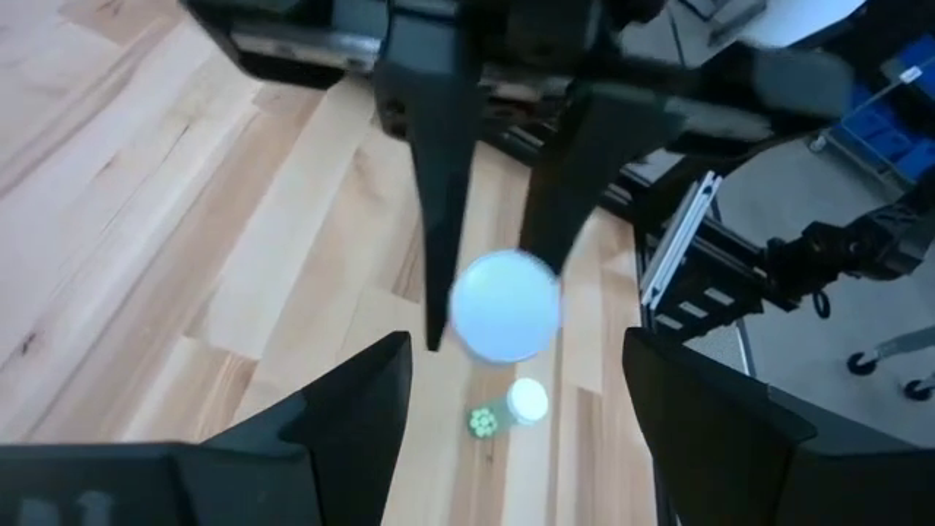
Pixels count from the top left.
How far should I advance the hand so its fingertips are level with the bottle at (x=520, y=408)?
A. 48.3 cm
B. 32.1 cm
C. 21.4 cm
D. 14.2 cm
D
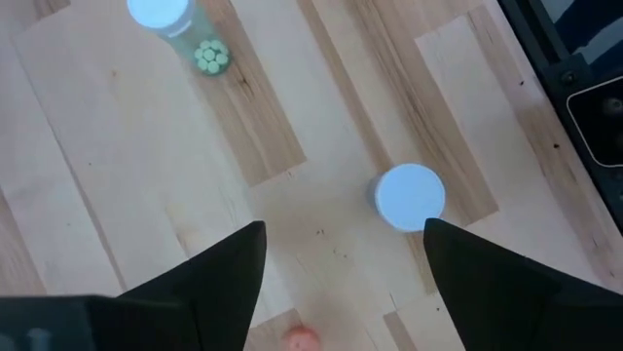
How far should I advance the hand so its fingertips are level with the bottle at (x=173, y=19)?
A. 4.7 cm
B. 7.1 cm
A
